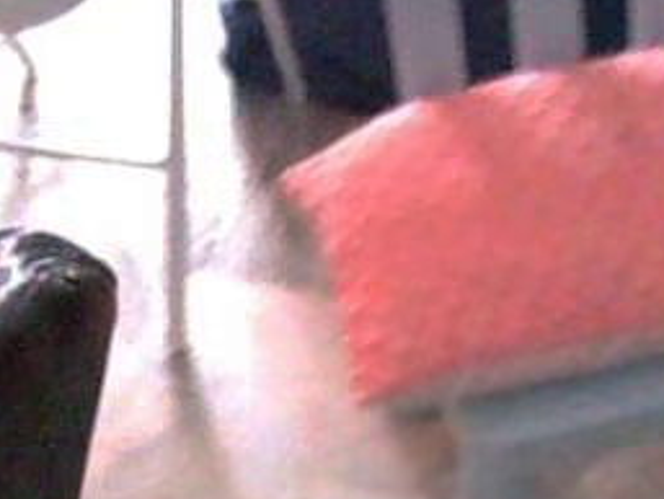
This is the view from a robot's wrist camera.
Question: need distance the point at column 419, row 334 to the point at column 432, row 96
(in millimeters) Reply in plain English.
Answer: As the crow flies, the point at column 419, row 334 to the point at column 432, row 96 is 222mm.

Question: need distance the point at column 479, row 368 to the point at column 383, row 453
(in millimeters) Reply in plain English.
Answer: As the crow flies, the point at column 479, row 368 to the point at column 383, row 453 is 392mm.

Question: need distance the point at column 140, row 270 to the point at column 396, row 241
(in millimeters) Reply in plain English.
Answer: As the crow flies, the point at column 140, row 270 to the point at column 396, row 241 is 584mm.

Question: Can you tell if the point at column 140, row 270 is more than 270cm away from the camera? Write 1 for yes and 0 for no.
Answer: 0

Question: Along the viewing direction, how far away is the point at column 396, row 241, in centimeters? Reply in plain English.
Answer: The range from the camera to the point at column 396, row 241 is 63.9cm.

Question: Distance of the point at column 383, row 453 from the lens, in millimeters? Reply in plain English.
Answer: The point at column 383, row 453 sits 963mm from the camera.

